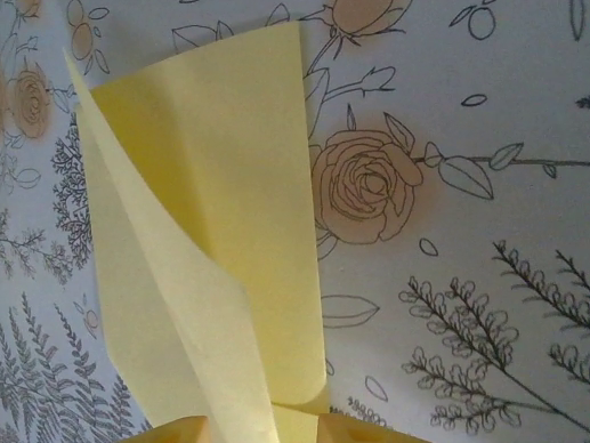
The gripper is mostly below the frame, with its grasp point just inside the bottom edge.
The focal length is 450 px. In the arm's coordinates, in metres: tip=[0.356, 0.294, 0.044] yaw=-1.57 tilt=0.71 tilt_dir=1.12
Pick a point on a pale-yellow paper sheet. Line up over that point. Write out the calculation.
Pale-yellow paper sheet: at (205, 258)
Spot straight below the gripper: (330, 389)
Offset right in the picture ≈ -0.034 m
Offset up in the picture ≈ 0.034 m
Picture right, in the arm's axes = (cos(yaw), sin(yaw)) = (cos(-1.57), sin(-1.57)) = (0.001, -1.000)
Picture up, in the arm's axes = (-sin(yaw), cos(yaw)) = (1.000, 0.001)
Move = offset right · picture right + offset up · picture up = -0.034 · (0.001, -1.000) + 0.034 · (1.000, 0.001) = (0.034, 0.034) m
New position = tip + move = (0.356, 0.294) + (0.034, 0.034) = (0.390, 0.328) m
Distance to move = √(0.034² + 0.034²) = 0.048 m
Lined up before moving (within 0.02 m)? 0.048 ≥ 0.02, so no
